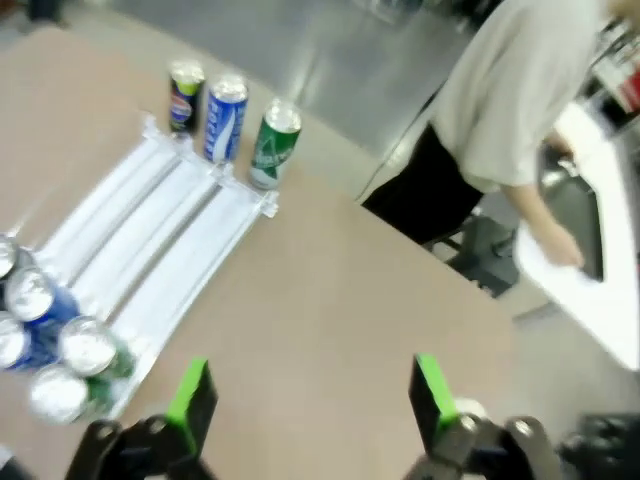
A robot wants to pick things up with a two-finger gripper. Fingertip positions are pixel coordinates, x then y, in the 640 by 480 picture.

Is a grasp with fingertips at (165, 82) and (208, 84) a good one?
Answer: Yes

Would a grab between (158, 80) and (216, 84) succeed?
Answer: Yes

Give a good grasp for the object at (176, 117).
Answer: [[164, 92], [208, 88]]

